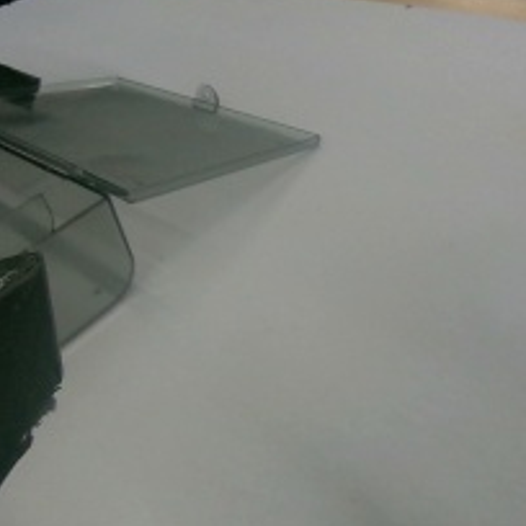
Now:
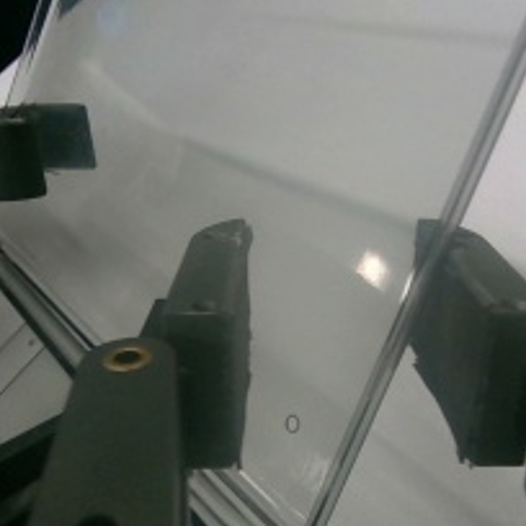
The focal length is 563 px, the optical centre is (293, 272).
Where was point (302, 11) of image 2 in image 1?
[170, 43]
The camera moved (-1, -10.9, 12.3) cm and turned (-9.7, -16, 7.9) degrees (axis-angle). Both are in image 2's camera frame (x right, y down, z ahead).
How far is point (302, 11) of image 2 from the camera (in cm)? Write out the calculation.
In image 1: (170, 43)
Lens distortion: small
Without the rotation = (170, 43) rotated by (9.7, 16, -7.9) degrees = (287, -59)
Parallax in y = -59 - 11 = -70 px
Pixels from centre = -59 - 272 = -331 px
Depth = (focal length * move down - pixels from centre * move ahead) / parallax = (563 * (-10.9) - (-331) * 12.3) / (-70) = (-6136.7 - (-4071.3)) / (-70) = -2065.4 / (-70) = 29.5 cm
